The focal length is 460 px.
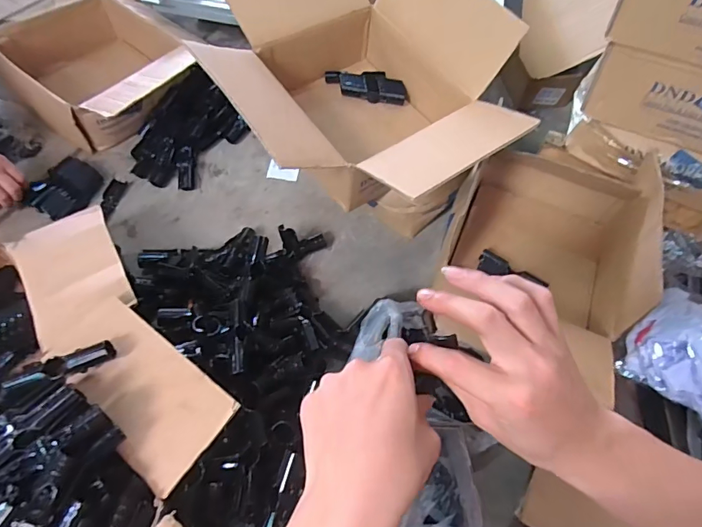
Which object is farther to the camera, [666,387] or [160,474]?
[666,387]

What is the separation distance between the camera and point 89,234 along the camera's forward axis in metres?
0.762

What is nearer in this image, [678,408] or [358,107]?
[678,408]

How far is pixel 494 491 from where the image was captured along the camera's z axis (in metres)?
0.714

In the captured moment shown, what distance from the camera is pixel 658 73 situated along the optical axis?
2.109 feet

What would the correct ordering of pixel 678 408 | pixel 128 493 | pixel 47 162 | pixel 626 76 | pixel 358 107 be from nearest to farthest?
pixel 128 493, pixel 626 76, pixel 678 408, pixel 358 107, pixel 47 162

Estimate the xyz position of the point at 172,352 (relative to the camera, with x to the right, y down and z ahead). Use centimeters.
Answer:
(-24.8, 12.2, 65.1)

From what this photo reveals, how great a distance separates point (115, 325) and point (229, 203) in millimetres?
379

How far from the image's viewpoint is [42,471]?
20.12 inches

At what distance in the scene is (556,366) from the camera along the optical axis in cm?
29.6

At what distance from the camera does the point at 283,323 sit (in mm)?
755

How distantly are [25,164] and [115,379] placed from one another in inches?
25.53

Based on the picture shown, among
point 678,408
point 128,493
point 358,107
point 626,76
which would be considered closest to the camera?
point 128,493

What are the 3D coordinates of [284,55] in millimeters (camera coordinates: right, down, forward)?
(-122, -387, 836)

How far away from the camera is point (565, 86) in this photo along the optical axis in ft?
3.510

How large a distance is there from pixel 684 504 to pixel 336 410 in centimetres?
24.4

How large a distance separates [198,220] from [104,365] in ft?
1.233

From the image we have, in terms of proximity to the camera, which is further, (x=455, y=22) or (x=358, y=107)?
(x=358, y=107)

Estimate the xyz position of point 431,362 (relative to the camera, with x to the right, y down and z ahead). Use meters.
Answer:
(0.057, 0.069, 0.324)

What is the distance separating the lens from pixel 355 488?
266 millimetres

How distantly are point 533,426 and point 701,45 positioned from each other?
598 millimetres

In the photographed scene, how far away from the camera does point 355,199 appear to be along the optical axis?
2.597ft

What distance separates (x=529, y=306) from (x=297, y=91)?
778 millimetres
